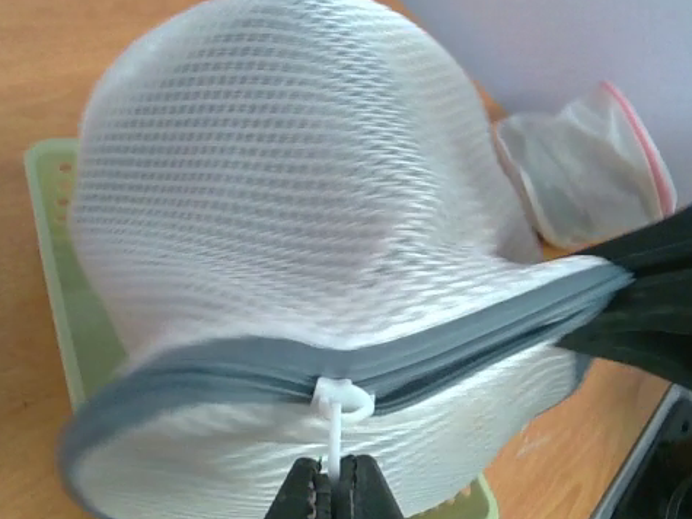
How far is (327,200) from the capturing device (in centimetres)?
15.0

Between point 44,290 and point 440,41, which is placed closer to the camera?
point 44,290

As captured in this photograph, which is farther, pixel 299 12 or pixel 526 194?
pixel 526 194

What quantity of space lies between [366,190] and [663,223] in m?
0.075

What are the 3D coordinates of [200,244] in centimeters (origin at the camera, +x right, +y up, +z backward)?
(-4.2, 0.4, -16.3)

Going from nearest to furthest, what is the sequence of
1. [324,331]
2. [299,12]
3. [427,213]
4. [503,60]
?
[324,331], [427,213], [299,12], [503,60]

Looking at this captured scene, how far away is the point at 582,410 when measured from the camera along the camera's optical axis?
52.8 centimetres

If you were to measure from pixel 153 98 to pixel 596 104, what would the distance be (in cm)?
53.4

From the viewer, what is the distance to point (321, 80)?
0.166 metres

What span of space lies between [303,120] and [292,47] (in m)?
0.026

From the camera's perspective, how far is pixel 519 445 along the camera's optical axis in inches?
18.47

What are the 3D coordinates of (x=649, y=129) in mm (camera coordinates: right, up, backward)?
(362, 155, -697)

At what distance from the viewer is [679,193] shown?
69.3 centimetres

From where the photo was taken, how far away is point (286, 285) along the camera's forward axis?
14.0 centimetres

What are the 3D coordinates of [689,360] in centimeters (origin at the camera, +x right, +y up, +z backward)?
(9.5, -2.8, -15.8)

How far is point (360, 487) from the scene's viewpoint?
0.078 metres

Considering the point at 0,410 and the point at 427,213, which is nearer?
the point at 427,213

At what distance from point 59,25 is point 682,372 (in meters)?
0.551

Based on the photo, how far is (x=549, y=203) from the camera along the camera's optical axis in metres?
0.613

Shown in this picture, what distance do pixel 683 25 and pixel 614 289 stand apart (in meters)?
0.647

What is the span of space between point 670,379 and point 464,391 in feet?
0.214

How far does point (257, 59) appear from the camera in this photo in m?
0.174

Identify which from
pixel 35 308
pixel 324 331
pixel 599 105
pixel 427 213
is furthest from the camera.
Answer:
pixel 599 105
